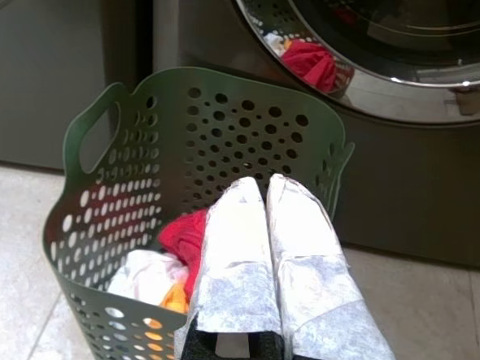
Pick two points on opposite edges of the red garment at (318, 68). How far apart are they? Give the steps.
Physical size ~ 7.4 cm
Edges: (289, 46), (335, 80)
Size in pixels = sqrt((335 - 289)**2 + (80 - 46)**2) = 57 px
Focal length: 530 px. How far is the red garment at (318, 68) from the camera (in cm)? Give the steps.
Depth = focal length * physical size / size in pixels = 530 * 7.4 / 57 = 68.8 cm
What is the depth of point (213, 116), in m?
0.770
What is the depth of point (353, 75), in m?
0.677
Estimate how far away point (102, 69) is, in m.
0.804
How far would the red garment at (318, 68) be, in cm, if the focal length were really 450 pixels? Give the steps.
Depth = focal length * physical size / size in pixels = 450 * 7.4 / 57 = 58.4 cm
